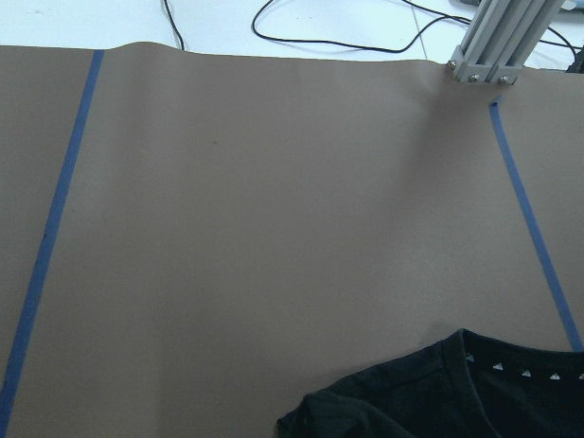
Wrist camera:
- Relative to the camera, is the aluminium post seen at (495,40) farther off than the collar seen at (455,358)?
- yes
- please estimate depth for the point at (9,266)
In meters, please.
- Approximately 0.326 meters.
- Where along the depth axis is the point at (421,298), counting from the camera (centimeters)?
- Approximately 34.0 centimeters.
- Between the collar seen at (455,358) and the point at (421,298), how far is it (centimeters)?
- I get 5.1 centimeters.
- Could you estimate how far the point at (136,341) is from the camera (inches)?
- About 12.1 inches from the camera.
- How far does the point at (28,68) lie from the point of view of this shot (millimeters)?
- 428 millimeters, roughly.
